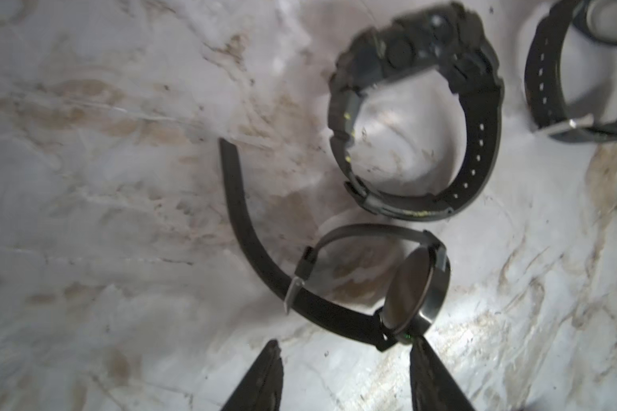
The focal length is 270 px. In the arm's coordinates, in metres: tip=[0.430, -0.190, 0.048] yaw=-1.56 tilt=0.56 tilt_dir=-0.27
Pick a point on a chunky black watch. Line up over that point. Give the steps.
Chunky black watch: pixel (432, 37)
Going straight down, the gripper lands at: (332, 327)
Gap right in the picture ≈ 0.027 m
Gap up in the picture ≈ 0.099 m
Picture right, in the arm's axes = (cos(yaw), sin(yaw)) = (cos(-1.56), sin(-1.56)) = (0.011, -1.000)
Picture up, in the arm's axes = (-sin(yaw), cos(yaw)) = (1.000, 0.011)
Move = gap right × picture right + gap up × picture up = 0.027 × (0.011, -1.000) + 0.099 × (1.000, 0.011) = (0.099, -0.026) m
Goal = tip + move = (0.430, -0.190) + (0.099, -0.026) = (0.529, -0.216) m
Length of the move = √(0.099² + (-0.026)²) = 0.102 m
Lined up before the move (within 0.02 m)? 0.102 ≥ 0.02, so no
